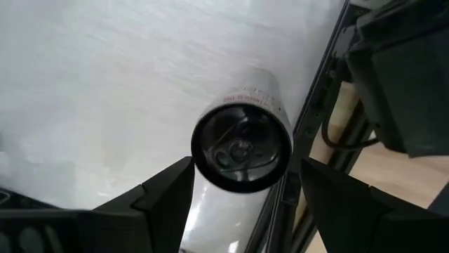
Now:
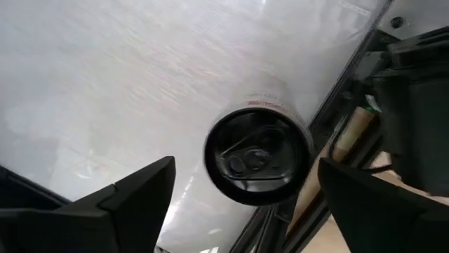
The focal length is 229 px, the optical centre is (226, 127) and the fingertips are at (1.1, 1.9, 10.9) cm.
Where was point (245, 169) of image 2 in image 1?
[231, 160]
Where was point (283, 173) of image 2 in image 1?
[268, 160]
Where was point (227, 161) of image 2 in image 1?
[215, 156]
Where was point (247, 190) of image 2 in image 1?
[237, 180]
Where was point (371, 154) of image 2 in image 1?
[365, 128]
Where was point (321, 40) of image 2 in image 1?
[302, 24]
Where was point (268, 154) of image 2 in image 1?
[250, 144]
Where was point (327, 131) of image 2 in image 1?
[318, 112]
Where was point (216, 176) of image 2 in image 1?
[208, 171]
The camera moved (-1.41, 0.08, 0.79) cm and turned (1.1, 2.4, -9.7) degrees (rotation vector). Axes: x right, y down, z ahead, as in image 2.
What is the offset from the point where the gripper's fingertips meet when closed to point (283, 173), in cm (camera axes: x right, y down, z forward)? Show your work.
Match in image 1: (268, 160)
Lens distortion: small
Without the rotation = (268, 160) rotated by (-1.1, -2.4, 9.7) degrees = (252, 170)
Parallax in x = 252 − 283 = -31 px
Pixels from centre = 252 − 226 = 26 px
Depth = (focal length × move right − pixels from centre × move ahead) ÷ parallax = (229 × (-1.41) − 26 × 0.79) ÷ (-31) = (-322.89 − 20.54) ÷ (-31) = -343.43 ÷ (-31) = 11.1 cm
Right of the camera = (x − centre x) × depth ÷ focal length = (283 − 226) × 11.1 ÷ 229 = 2.8 cm
Down from the camera = (y − centre y) × depth ÷ focal length = (173 − 127) × 11.1 ÷ 229 = 2.2 cm
From the fingertips = (right, down, depth) − fingertips = (2.8, 2.2, 11.1) − (1.1, 1.9, 10.9) = (1.7, 0.3, 0.2) cm
Would the fingertips close on that exact spot? yes
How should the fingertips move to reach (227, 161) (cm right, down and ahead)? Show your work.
Match in image 1: (215, 156)
Lens distortion: small
Without the rotation = (215, 156) rotated by (-1.1, -2.4, 9.7) degrees = (200, 157)
Parallax in x = 200 − 227 = -27 px
Pixels from centre = 200 − 226 = -26 px
Depth = (focal length × move right − pixels from centre × move ahead) ÷ parallax = (229 × (-1.41) − (-26) × 0.79) ÷ (-27) = (-322.89 − (-20.54)) ÷ (-27) = -302.35 ÷ (-27) = 11.2 cm
Right of the camera = (x − centre x) × depth ÷ focal length = (227 − 226) × 11.2 ÷ 229 = 0.0 cm
Down from the camera = (y − centre y) × depth ÷ focal length = (161 − 127) × 11.2 ÷ 229 = 1.7 cm
From the fingertips = (right, down, depth) − fingertips = (0.0, 1.7, 11.2) − (1.1, 1.9, 10.9) = (-1.1, -0.2, 0.3) cm
Would the fingertips close on that exact spot? yes
